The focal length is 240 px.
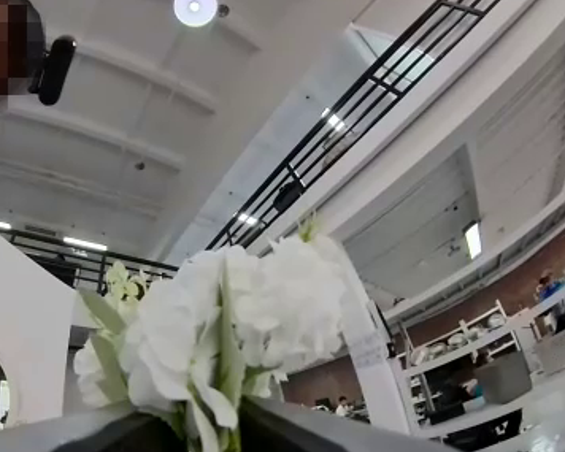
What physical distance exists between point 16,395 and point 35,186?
5.861 metres

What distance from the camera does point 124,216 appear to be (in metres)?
5.565

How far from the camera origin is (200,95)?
4.552 meters

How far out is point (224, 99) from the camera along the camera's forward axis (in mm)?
4830

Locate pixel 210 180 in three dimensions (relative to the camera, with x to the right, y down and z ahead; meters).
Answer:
(-1.342, -0.923, 4.569)

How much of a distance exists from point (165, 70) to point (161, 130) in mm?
1234

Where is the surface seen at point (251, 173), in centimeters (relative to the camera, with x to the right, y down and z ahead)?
(-71.8, -129.3, 601.8)

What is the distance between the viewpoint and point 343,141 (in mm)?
2834

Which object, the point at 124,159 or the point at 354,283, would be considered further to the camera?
the point at 124,159

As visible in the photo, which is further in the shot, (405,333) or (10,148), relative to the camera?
(10,148)

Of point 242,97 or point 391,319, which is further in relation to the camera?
point 242,97

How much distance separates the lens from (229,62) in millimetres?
4386

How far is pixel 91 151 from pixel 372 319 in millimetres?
5764

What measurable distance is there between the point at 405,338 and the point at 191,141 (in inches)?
205.10

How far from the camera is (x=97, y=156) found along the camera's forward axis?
4.277 m

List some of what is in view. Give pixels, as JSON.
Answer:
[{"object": "white flowers", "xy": [245, 305]}]

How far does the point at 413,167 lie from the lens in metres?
1.864

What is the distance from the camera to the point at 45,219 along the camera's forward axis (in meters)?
4.438
